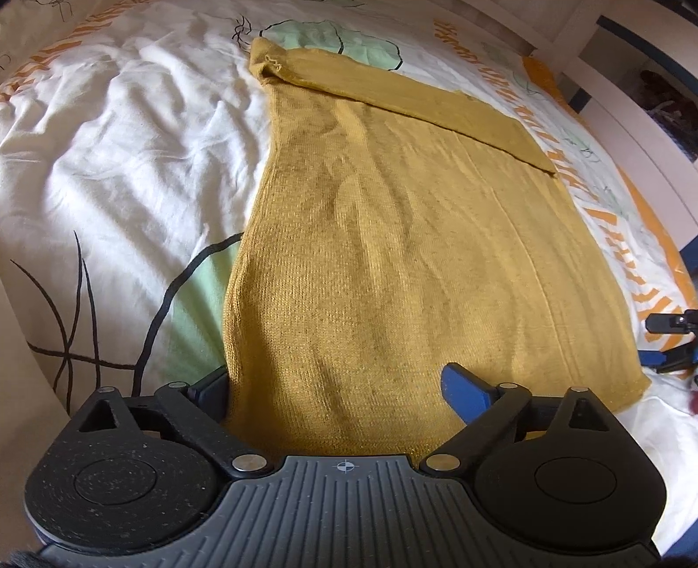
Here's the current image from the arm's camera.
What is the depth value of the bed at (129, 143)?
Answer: 6.6 inches
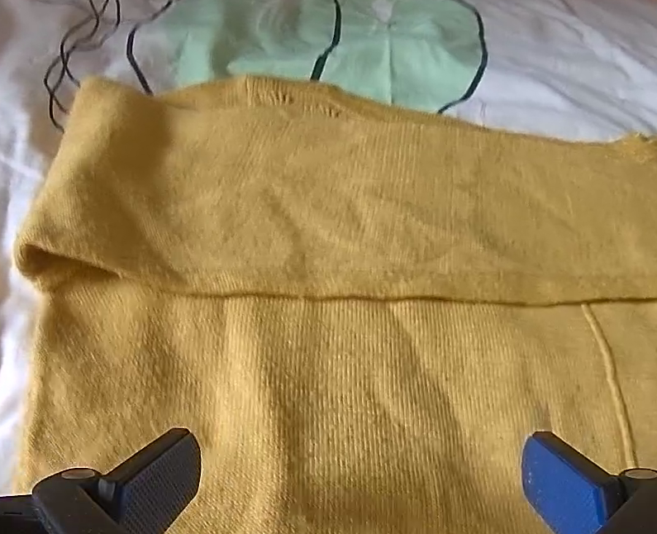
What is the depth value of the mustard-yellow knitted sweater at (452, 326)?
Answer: 8.6 inches
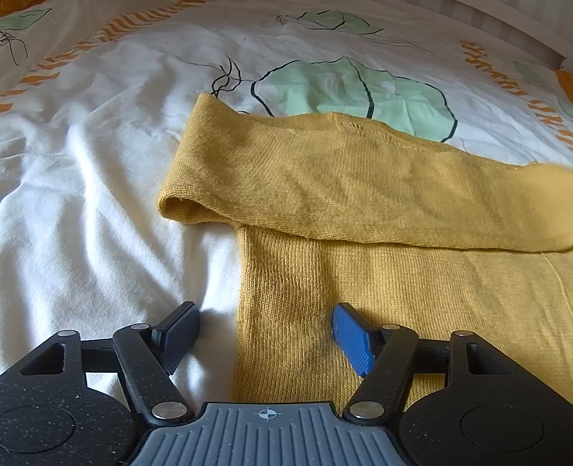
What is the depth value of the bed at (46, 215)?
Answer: 6.0 inches
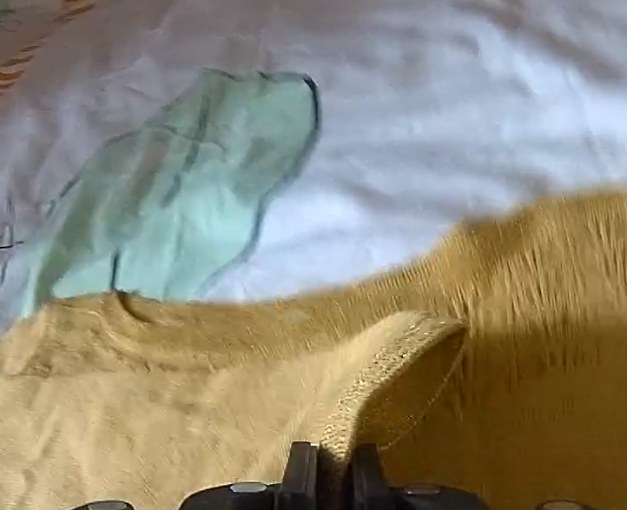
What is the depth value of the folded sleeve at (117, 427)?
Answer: 9.3 inches
